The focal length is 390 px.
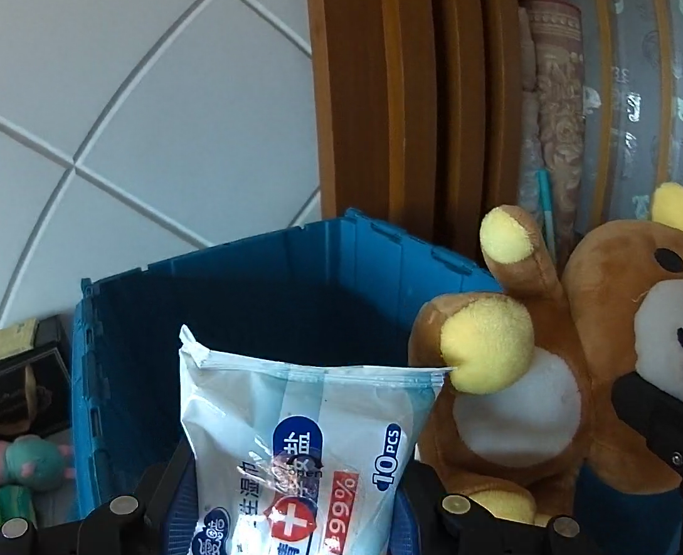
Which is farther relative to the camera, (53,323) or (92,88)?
(53,323)

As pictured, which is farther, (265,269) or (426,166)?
(426,166)

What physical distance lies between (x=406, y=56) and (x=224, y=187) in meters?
0.406

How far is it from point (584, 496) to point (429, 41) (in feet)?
2.342

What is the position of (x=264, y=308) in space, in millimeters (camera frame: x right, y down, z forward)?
(-113, 45, 557)

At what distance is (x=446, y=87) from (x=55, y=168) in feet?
2.391

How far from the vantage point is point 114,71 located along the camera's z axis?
49.6 centimetres

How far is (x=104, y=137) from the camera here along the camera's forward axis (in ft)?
1.739

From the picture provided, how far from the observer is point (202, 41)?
0.555 metres

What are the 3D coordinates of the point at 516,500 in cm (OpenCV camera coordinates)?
(5.8, 6.7, 9.8)

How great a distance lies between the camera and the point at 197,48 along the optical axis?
0.555 meters

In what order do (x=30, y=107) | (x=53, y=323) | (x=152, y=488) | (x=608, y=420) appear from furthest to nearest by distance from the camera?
(x=53, y=323)
(x=30, y=107)
(x=608, y=420)
(x=152, y=488)

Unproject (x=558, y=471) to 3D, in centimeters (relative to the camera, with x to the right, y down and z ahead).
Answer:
(8.6, 6.9, 11.7)

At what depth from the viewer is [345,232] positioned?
1.917ft

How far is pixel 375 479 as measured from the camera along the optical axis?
0.274 ft

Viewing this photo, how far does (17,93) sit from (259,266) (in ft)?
1.706

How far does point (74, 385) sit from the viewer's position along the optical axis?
0.819 ft

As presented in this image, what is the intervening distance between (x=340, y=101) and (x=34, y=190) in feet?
1.776

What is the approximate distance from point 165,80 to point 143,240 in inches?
11.52

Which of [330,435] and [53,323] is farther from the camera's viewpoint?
[53,323]

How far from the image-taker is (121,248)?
61.3cm

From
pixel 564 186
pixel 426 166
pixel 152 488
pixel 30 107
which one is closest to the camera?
pixel 152 488

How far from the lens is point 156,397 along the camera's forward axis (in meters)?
0.496
